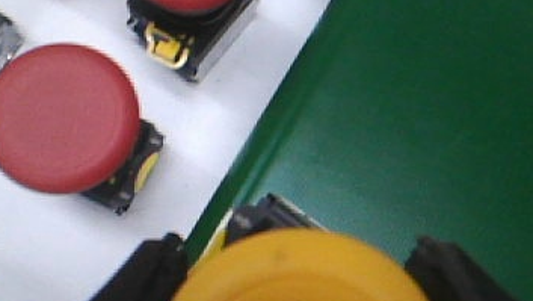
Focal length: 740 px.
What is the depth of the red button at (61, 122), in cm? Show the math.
Actual size ≈ 3.7 cm
Edges: (61, 44), (61, 192)
Apparent size = 192 - 44 = 148 px
Depth = focal length * actual size / apparent size = 740 * 3.7 / 148 = 18.5 cm
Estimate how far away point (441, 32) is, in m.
0.206
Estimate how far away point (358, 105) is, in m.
0.199
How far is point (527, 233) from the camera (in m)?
0.197
